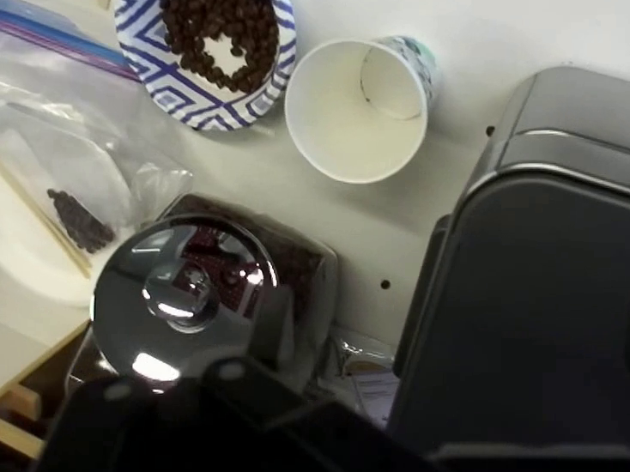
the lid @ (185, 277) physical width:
13cm
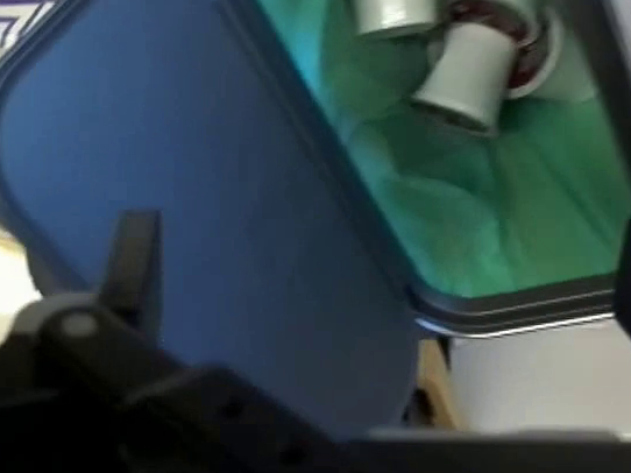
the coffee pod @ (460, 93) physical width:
4cm
